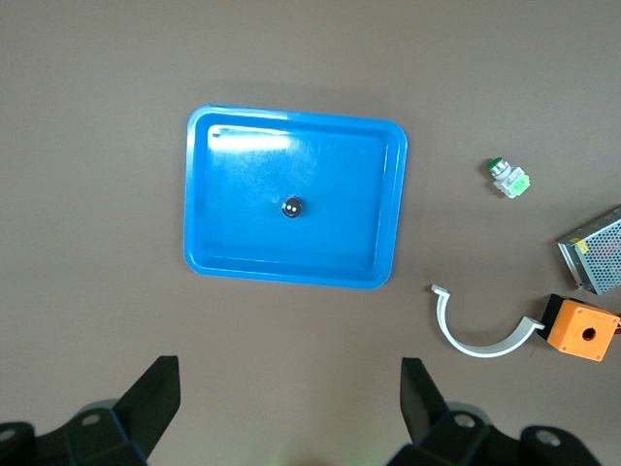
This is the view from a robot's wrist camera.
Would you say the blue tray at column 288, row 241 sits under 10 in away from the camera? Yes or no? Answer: No.
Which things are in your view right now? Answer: I see a blue tray, a shiny metal ball, a small clear and green part, a perforated metal box, an orange and black block, a curved white piece and two black gripper fingers.
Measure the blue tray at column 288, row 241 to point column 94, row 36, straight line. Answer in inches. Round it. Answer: 17 in.
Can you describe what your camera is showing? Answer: My camera shows a blue tray holding a shiny ball on a plain greyish-brown surface, with a few hardware parts to the right and two black gripper fingers at the bottom.
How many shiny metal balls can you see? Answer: I can see one shiny metal ball.
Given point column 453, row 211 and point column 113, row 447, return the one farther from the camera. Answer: Point column 453, row 211.
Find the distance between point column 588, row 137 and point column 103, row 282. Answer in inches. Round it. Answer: 33 in.
